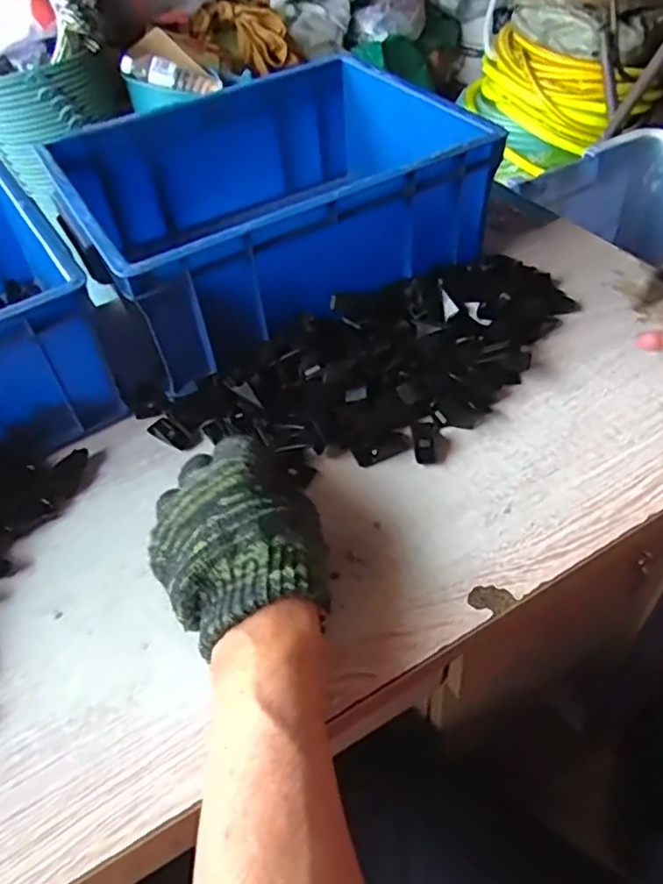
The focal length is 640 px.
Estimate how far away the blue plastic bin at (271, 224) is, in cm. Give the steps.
Edge pixels: (123, 298), (499, 127)
True size: about 38.2 cm
Size in the image = sqrt((499 - 123)^2 + (298 - 127)^2) = 413 px
Depth = focal length * true size / size in the image = 640 * 38.2 / 413 = 59.2 cm
